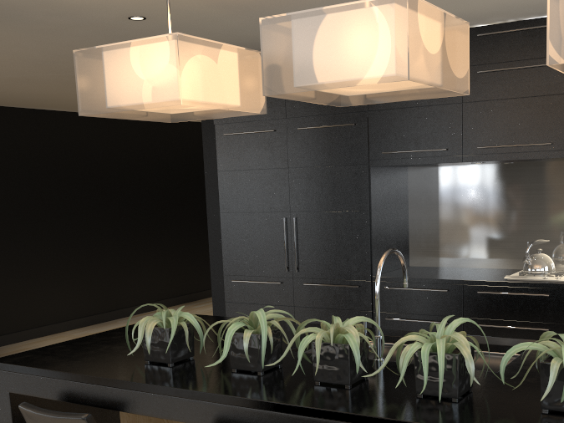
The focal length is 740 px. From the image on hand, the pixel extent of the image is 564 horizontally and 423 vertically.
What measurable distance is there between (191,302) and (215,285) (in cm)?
511

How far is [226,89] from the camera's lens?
9.89 ft

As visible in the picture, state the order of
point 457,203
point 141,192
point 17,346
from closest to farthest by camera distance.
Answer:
point 457,203
point 17,346
point 141,192

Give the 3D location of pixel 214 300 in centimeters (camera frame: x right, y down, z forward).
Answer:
(-59, 77, 641)

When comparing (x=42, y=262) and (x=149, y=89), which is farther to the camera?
(x=42, y=262)

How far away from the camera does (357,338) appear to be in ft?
7.81

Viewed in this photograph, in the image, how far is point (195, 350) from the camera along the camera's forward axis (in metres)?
3.07

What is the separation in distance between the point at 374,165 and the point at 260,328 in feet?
9.87

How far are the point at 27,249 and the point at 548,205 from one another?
6181 mm

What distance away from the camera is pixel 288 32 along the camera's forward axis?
2.52 meters

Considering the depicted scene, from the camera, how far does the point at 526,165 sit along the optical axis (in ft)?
18.2

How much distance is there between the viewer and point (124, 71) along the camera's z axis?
2938 millimetres

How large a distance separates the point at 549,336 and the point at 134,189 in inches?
348

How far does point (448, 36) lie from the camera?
8.40ft

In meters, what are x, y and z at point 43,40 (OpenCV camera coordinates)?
(-1.57, -1.11, 5.17)

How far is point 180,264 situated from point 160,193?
3.71 feet

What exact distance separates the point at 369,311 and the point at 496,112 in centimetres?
172

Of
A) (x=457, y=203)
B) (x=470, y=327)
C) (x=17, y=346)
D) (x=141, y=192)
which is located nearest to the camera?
(x=470, y=327)

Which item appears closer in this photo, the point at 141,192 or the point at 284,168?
the point at 284,168

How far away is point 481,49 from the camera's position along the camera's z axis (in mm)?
4999

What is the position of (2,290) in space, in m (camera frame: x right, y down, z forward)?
(-3.23, 0.92, 8.71)

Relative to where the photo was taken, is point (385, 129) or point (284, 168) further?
point (284, 168)

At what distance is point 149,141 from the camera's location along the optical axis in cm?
1081
